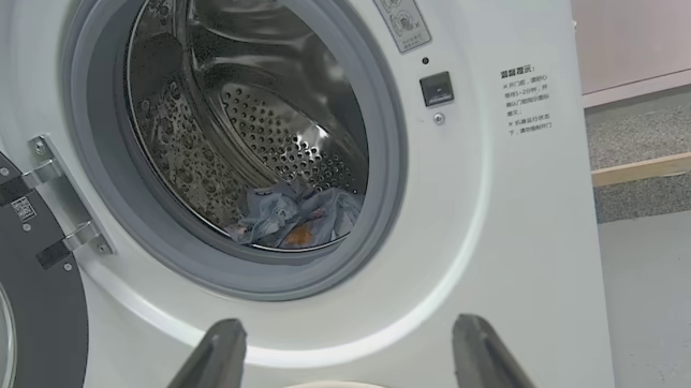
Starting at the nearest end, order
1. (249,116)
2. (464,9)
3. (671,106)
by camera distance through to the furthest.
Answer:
(464,9) → (249,116) → (671,106)

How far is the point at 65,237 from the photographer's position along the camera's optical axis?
55.4 cm

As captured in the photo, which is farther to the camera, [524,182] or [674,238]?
[674,238]

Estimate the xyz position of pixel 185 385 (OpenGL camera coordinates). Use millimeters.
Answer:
(-27, -32, -84)

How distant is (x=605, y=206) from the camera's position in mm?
1035

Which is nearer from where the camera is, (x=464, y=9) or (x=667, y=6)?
(x=464, y=9)

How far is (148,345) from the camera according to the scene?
24.78 inches

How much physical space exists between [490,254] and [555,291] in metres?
0.06

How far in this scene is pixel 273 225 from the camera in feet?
2.07

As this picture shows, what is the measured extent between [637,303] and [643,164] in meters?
0.30

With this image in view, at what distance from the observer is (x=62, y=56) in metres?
0.49

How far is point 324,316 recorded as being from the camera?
54.9 centimetres

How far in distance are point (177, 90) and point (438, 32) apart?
55.7cm

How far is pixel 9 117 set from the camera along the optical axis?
1.758ft

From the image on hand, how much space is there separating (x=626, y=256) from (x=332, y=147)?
560mm

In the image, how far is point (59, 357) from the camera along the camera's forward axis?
1.711 ft

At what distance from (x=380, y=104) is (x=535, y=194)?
13.8 centimetres

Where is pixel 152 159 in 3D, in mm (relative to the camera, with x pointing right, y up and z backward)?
(-210, 36, -581)

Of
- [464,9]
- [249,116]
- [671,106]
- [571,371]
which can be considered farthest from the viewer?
[671,106]

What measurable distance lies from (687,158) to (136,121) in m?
0.92

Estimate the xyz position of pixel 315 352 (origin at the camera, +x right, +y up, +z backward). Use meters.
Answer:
(-0.034, -0.175, -0.567)

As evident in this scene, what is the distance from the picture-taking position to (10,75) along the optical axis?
0.52 m

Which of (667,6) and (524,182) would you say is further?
(667,6)
